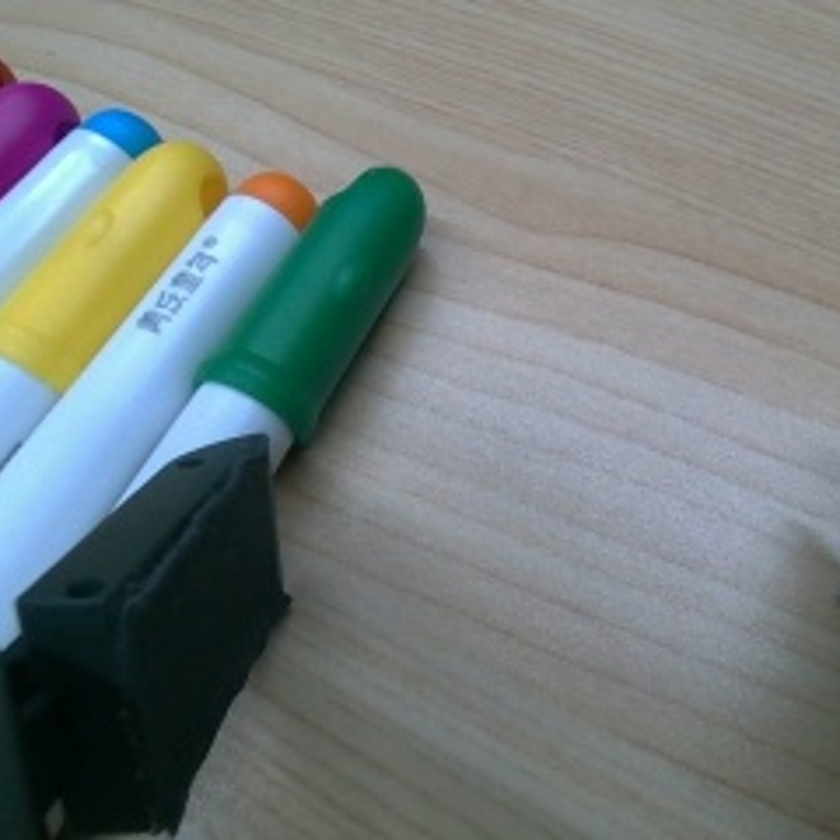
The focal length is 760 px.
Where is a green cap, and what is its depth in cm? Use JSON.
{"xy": [288, 348], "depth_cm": 10.4}
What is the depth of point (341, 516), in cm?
10.8
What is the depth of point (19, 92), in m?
0.122
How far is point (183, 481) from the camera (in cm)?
7.2
